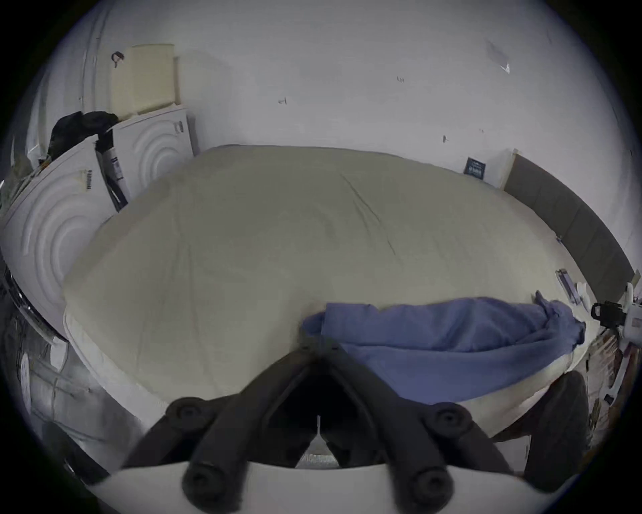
Looking through the camera, point (414, 297) is about 255 mm away.
Measured point to point, point (159, 291) and point (339, 154) are 871 mm apart.
Straight-line distance, point (468, 139) to point (407, 186): 870 mm.
